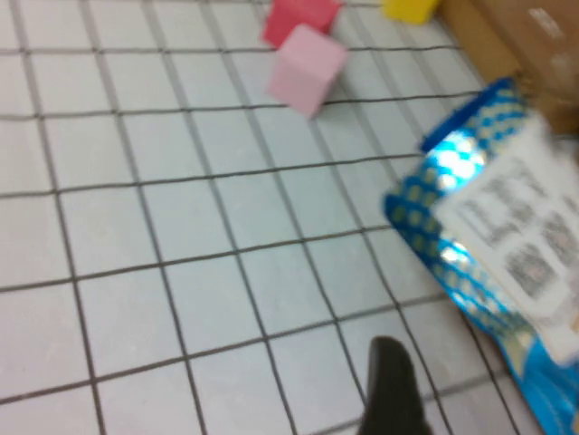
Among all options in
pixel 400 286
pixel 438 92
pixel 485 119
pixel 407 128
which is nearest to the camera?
pixel 485 119

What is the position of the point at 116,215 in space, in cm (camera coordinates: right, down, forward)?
(-8.5, -0.7, 27.5)

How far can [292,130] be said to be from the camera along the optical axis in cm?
34.5

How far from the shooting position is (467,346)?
0.31 meters

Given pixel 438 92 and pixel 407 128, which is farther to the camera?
pixel 438 92

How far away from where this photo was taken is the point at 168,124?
0.31 metres

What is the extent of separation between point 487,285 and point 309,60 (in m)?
0.17

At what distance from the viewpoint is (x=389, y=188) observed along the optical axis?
1.142ft

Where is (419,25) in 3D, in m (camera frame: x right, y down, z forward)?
(0.108, -0.167, 0.452)

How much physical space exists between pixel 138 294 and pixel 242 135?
4.74 inches

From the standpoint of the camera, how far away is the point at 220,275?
27.7 centimetres

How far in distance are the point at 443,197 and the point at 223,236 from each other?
0.370 ft

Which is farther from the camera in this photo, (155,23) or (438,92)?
(438,92)

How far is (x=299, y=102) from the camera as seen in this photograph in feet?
1.15

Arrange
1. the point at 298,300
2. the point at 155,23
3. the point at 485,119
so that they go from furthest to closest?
the point at 155,23 > the point at 298,300 > the point at 485,119

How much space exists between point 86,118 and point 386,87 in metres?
0.21

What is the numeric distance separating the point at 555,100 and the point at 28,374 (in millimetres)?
367

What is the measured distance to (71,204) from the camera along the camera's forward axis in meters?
0.27

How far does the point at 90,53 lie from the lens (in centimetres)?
32.2

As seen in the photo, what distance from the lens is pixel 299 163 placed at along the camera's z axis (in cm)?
33.3

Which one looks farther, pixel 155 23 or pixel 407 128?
pixel 407 128

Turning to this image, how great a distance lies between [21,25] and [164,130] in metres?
0.10

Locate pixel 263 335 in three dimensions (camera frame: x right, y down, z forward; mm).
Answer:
(-12, 52, 269)
